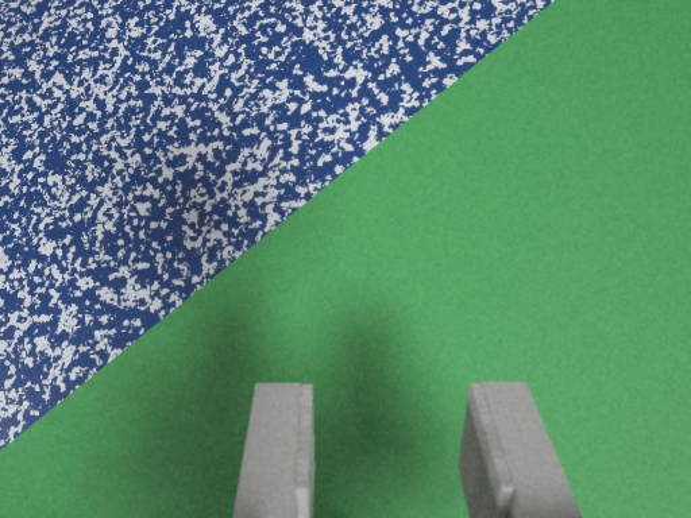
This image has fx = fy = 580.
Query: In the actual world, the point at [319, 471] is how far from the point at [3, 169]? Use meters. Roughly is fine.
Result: 0.19 meters
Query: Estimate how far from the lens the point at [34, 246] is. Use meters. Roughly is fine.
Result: 0.24 meters
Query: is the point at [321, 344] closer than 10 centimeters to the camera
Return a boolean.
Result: false
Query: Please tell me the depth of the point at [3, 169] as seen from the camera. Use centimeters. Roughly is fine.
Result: 25 centimeters
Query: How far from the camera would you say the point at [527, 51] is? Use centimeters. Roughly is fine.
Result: 20 centimeters
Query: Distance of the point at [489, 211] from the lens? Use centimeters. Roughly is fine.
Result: 19 centimeters
